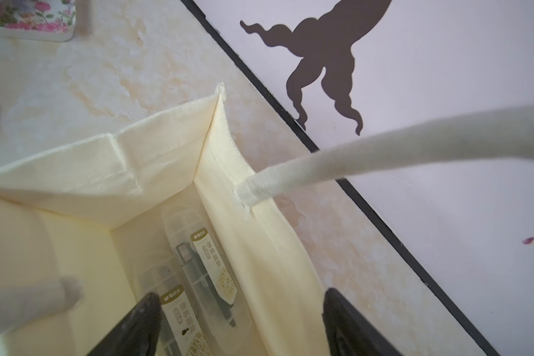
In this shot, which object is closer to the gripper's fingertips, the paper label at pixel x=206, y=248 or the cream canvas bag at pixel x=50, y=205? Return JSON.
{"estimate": "cream canvas bag"}
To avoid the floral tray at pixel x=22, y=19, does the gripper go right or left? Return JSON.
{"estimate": "right"}
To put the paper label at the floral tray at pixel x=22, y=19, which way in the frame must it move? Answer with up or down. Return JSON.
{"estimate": "up"}
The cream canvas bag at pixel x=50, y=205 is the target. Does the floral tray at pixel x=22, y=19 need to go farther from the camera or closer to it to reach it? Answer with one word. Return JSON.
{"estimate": "closer"}
